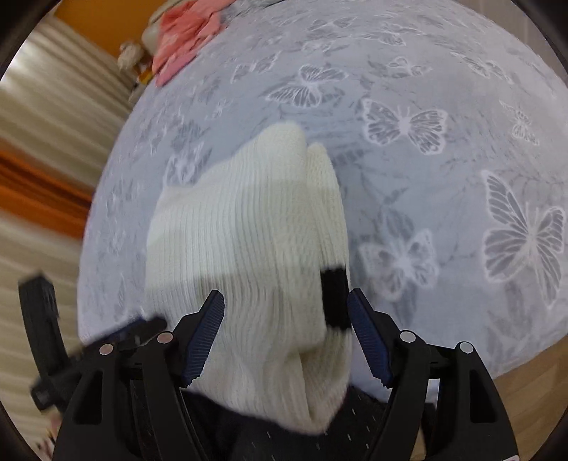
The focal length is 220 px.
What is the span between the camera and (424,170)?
0.594 ft

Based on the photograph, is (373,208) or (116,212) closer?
(373,208)

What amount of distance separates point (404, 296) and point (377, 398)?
0.09 metres

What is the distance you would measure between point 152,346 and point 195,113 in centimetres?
51.1

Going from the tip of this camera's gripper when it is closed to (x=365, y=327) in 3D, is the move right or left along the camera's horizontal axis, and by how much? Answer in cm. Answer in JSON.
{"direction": "right", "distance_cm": 3.5}

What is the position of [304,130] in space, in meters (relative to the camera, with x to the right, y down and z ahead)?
(0.024, -0.140, 0.260)

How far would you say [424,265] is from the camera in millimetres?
161

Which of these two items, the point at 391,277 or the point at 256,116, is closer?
the point at 391,277

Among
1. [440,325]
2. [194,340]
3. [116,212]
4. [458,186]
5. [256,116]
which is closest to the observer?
[194,340]

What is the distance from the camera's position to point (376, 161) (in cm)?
20.6

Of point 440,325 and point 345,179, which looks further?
point 345,179

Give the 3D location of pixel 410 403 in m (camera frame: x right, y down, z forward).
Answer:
(0.036, 0.048, 0.042)

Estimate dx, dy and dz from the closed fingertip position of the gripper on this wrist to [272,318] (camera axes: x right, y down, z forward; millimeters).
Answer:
(-10, 17, 10)

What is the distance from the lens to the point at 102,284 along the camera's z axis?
40.5 cm

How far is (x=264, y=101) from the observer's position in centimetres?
31.7

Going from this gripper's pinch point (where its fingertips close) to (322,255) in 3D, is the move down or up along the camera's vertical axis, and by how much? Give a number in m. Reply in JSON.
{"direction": "up", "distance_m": 0.025}

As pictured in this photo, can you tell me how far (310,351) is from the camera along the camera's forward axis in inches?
5.38

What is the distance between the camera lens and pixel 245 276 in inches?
6.08

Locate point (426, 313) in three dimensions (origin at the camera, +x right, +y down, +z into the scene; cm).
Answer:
(11.7, 6.3, 14.8)

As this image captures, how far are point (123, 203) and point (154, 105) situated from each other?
493 mm

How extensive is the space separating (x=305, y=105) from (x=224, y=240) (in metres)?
0.23

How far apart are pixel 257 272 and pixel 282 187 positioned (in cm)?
6.4

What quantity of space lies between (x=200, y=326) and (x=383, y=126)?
26.1cm

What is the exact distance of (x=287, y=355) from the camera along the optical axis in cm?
13.5

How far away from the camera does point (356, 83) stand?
9.81 inches

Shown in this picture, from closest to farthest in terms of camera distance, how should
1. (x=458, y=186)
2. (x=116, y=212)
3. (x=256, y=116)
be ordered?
(x=458, y=186) < (x=256, y=116) < (x=116, y=212)

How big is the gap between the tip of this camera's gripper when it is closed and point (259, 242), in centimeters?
4.6
